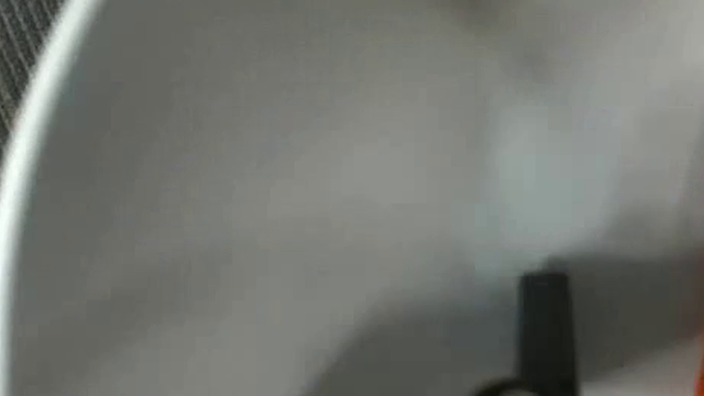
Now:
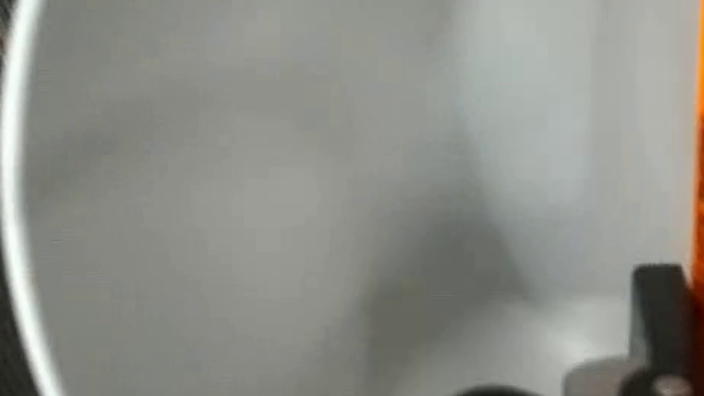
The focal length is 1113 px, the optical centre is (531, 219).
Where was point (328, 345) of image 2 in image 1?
out of view
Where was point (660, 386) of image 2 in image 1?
on the gripper
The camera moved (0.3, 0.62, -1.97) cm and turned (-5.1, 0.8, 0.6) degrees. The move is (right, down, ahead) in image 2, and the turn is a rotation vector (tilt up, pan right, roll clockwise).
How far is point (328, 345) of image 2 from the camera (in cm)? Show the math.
Same point in image 1: out of view, so can't triangulate
Depth by eye ≈ 17.8 cm
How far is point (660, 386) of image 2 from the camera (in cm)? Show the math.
Same point in image 1: it moves with the camera, so can't triangulate
Depth by eye ≈ 12.7 cm
